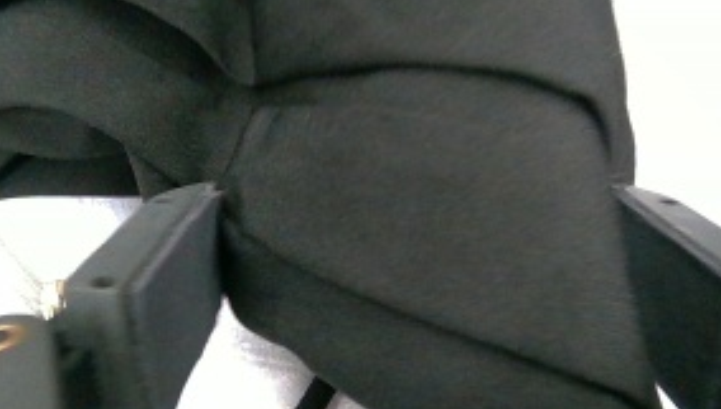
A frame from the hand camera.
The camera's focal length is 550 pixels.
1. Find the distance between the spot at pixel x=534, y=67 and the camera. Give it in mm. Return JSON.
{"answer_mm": 81}
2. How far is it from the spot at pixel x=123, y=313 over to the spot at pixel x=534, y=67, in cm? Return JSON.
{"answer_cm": 6.5}
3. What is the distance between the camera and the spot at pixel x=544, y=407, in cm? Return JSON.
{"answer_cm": 6.8}
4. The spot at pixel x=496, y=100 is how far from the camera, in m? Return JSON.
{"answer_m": 0.080}
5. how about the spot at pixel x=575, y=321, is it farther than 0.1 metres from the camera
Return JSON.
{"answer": false}
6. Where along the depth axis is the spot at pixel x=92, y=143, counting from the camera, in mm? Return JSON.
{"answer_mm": 112}
